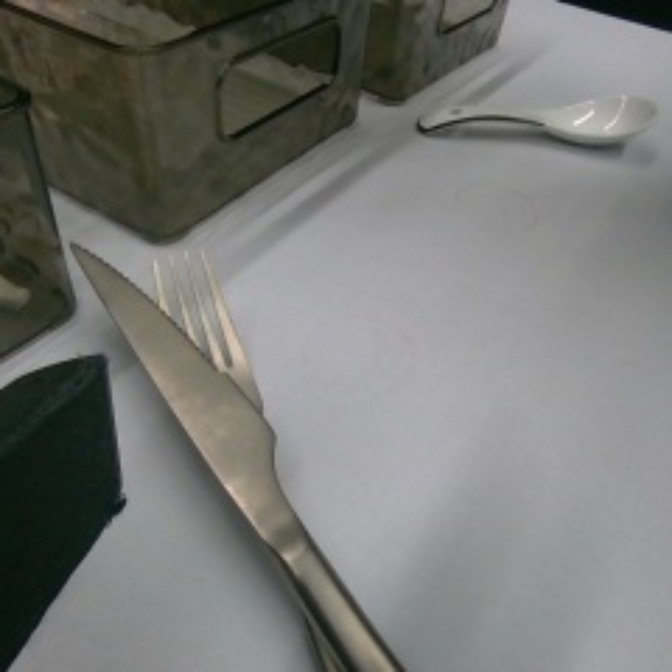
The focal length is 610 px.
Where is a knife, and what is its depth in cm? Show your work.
Pixel: (228, 429)
Edge pixels: (214, 470), (273, 432)
Size in pixels = sqrt((273 - 214)^2 + (470 - 432)^2) = 70 px
Real size ≈ 1.9 cm
Distance = focal length * real size / size in pixels = 610 * 1.9 / 70 = 16.6 cm
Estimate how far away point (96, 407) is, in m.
0.08
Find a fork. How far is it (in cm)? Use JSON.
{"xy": [200, 312], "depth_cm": 21.9}
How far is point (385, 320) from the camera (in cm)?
22.8
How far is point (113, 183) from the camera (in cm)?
23.3
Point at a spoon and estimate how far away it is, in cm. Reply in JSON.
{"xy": [595, 121], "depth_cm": 34.3}
